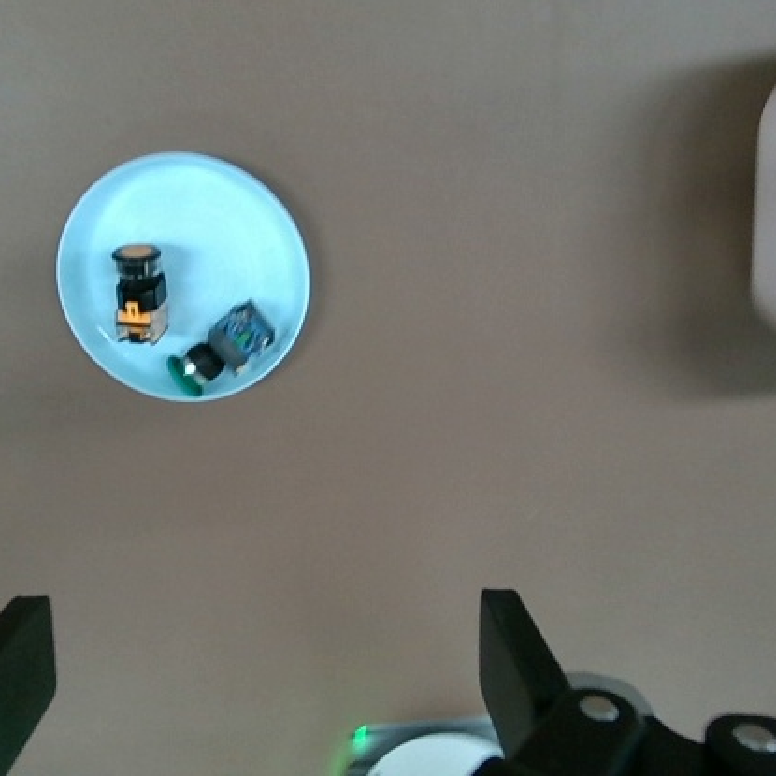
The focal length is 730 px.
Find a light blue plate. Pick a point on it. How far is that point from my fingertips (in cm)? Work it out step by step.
Where the fingertips would meet: pixel (271, 609), depth ≈ 16.4 cm
Light blue plate: pixel (229, 242), depth ≈ 53.3 cm
Forward = object depth - fingertip depth = 53.3 - 16.4 = 36.9 cm
Right of the fingertips ≈ -5.4 cm
Down from the fingertips ≈ -13.1 cm
Straight-line distance = √(forward² + right² + down²) = √(36.9² + (-5.4)² + (-13.1)²) = 39.5 cm
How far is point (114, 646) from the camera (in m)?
0.65
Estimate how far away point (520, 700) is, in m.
0.12
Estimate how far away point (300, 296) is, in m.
0.53
